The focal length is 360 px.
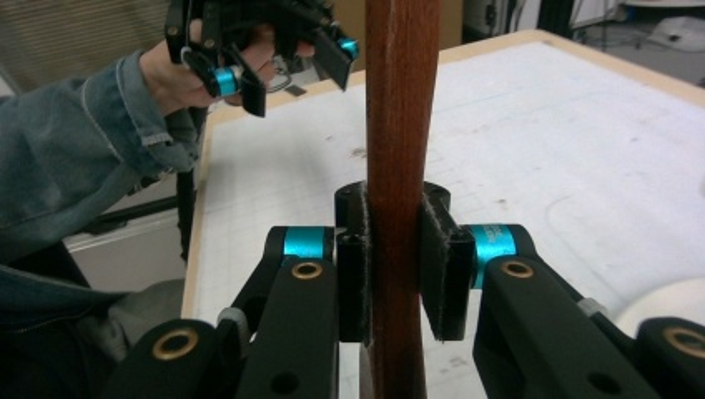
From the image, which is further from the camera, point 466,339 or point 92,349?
point 92,349

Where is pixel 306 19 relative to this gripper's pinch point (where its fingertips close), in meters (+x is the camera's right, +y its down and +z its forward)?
(-0.041, -0.133, 0.142)

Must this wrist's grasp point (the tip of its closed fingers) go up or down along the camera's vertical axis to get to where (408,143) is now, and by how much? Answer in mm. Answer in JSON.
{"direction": "up", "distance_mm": 19}

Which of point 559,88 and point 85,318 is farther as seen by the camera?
point 559,88

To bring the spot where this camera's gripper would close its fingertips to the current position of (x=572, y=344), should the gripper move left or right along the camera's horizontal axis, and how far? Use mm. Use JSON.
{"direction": "right", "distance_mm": 22}

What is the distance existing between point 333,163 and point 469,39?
223.4 centimetres

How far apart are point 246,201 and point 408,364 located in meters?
0.29

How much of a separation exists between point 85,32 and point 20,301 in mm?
2476

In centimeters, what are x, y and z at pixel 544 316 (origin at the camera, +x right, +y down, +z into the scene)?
(2.9, 1.8, 5.5)

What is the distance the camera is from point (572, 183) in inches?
11.96

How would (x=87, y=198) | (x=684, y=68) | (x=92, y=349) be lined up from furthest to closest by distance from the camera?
(x=684, y=68) > (x=87, y=198) > (x=92, y=349)

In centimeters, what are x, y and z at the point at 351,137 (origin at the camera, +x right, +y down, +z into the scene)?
(-0.1, -7.1, 42.1)

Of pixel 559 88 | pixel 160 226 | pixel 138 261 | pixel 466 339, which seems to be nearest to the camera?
pixel 466 339

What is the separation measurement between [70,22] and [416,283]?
2788 mm

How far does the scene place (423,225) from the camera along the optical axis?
0.09 m

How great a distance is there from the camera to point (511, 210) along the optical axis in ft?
0.96

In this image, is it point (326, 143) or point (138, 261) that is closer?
point (326, 143)

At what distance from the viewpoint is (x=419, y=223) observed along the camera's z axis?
8.7 centimetres

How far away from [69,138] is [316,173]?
0.23 m

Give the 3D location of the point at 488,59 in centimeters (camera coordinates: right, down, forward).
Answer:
(19.9, -20.5, 53.0)

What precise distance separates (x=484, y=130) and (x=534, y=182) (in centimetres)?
9.5

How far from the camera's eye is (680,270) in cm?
22.9

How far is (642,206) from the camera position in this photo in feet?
0.90

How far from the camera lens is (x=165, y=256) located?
4.200ft

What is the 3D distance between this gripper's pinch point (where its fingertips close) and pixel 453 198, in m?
0.21

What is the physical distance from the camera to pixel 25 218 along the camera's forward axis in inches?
13.07

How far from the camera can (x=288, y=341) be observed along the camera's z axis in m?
0.05
